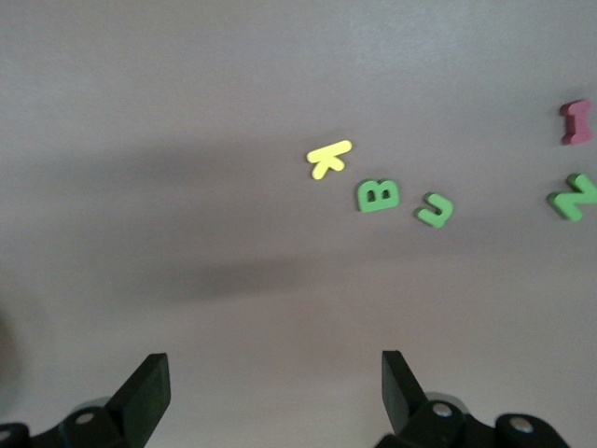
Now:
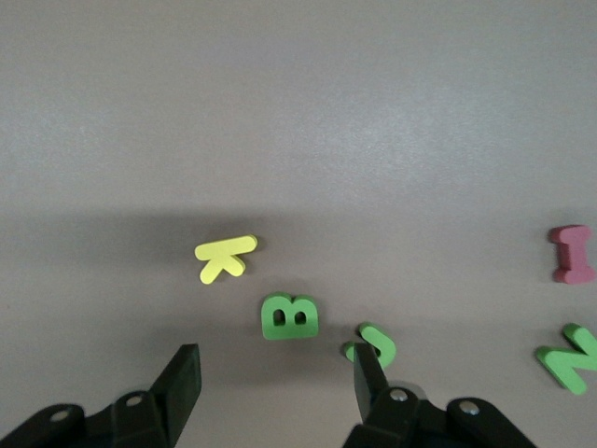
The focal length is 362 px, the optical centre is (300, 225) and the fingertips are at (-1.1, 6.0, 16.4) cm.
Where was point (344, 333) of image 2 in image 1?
[416, 201]
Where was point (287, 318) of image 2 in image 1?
[376, 195]
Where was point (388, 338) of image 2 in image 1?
[447, 200]
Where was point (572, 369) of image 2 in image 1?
[573, 204]
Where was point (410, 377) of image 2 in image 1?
[462, 226]
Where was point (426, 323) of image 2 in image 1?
[472, 187]
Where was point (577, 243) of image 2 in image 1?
[581, 113]
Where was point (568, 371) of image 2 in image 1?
[570, 206]
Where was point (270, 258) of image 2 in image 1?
[360, 154]
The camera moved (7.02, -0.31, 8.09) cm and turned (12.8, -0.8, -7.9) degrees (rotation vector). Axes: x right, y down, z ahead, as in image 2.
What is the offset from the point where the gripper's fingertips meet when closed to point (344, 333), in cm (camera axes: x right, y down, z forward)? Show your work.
Match in image 1: (416, 201)
Lens distortion: small
Without the rotation = (416, 201) rotated by (-12.8, 0.8, 7.9) degrees = (420, 299)
Parallax in x = 420 - 344 = 76 px
Pixels from centre = 420 - 300 = 120 px
Depth = (focal length × move right - pixels from centre × move ahead) / parallax = (362 × 7.02 - 120 × 8.09) / 76 = (2541.24 - 970.8) / 76 = 1570.44 / 76 = 20.7 cm
Right of the camera = (x - centre x) × depth / focal length = (344 - 300) × 20.7 / 362 = 2.5 cm
Down from the camera = (y - centre y) × depth / focal length = (333 - 225) × 20.7 / 362 = 6.2 cm
From the fingertips = (right, down, depth) - fingertips = (2.5, 6.2, 20.7) - (-1.1, 6.0, 16.4) = (3.6, 0.2, 4.3) cm
Is that point where the fingertips would close? no
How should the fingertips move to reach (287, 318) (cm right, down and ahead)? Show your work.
Match in image 1: (376, 195)
Lens distortion: small
Without the rotation = (376, 195) rotated by (-12.8, 0.8, 7.9) degrees = (380, 287)
Parallax in x = 380 - 287 = 93 px
Pixels from centre = 380 - 300 = 80 px
Depth = (focal length × move right - pixels from centre × move ahead) / parallax = (362 × 7.02 - 80 × 8.09) / 93 = (2541.24 - 647.2) / 93 = 1894.04 / 93 = 20.4 cm
Right of the camera = (x - centre x) × depth / focal length = (287 - 300) × 20.4 / 362 = -0.7 cm
Down from the camera = (y - centre y) × depth / focal length = (318 - 225) × 20.4 / 362 = 5.2 cm
From the fingertips = (right, down, depth) - fingertips = (-0.7, 5.2, 20.4) - (-1.1, 6.0, 16.4) = (0.4, -0.8, 4.0) cm
Is that point where the fingertips would close? no
